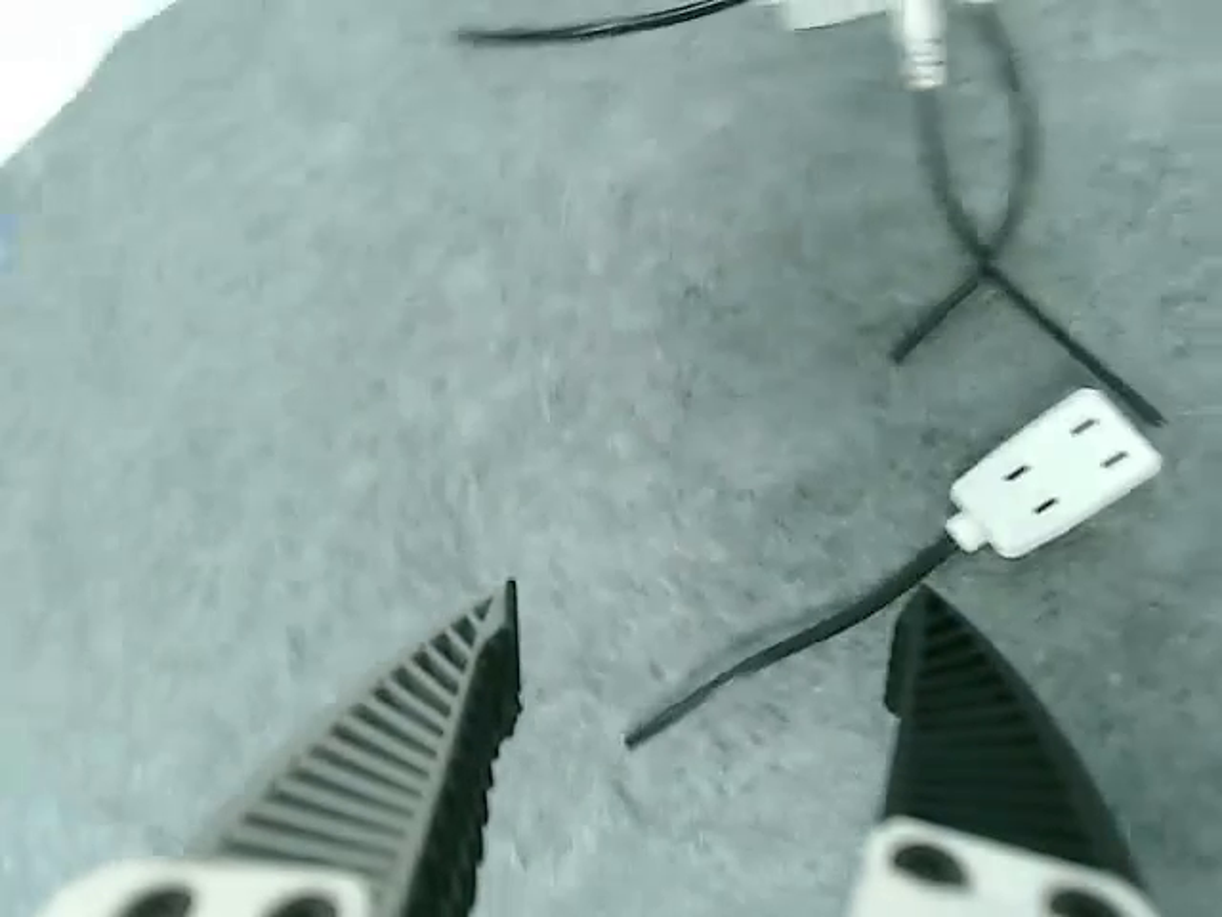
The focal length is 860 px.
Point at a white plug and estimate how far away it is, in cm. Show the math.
Pixel: (1079, 457)
Opposite edges: (1016, 436), (1075, 525)
Size in pixels = sqrt((1075 - 1016)^2 + (525 - 436)^2) = 107 px
Actual size ≈ 3.0 cm
Distance from the camera = focal length * actual size / size in pixels = 860 * 3.0 / 107 = 24.1 cm
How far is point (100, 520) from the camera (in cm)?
37.3
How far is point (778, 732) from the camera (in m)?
0.281
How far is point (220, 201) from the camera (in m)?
0.376
